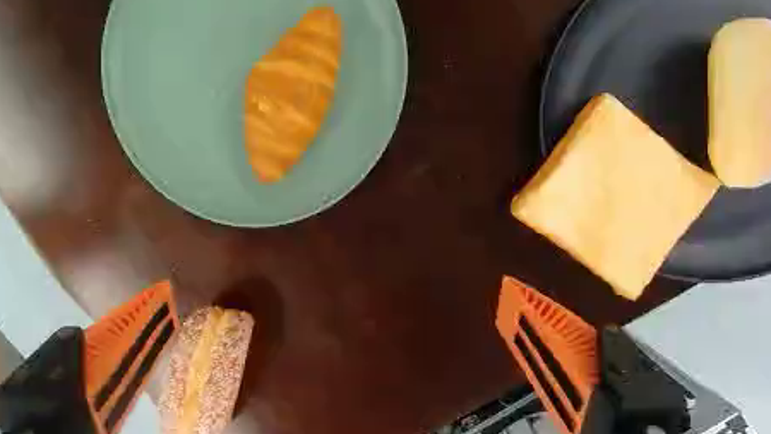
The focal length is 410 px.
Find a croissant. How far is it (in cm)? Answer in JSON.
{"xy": [292, 93], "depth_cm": 30.1}
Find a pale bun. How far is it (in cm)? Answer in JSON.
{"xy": [766, 100], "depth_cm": 25.1}
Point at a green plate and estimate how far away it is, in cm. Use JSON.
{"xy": [155, 66], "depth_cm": 34.3}
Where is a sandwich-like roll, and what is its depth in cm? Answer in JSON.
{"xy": [209, 376], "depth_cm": 32.8}
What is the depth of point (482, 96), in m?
0.33
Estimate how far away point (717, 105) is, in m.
0.28
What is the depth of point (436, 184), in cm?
34.1
